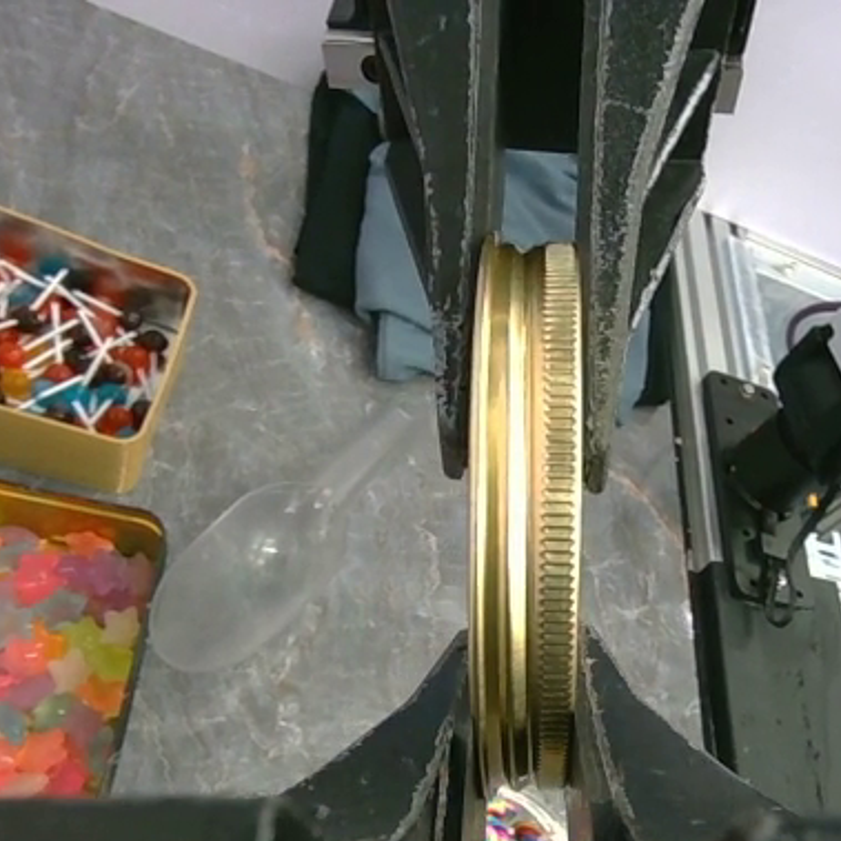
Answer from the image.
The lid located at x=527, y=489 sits 5.1 centimeters from the gripper's fingertips.
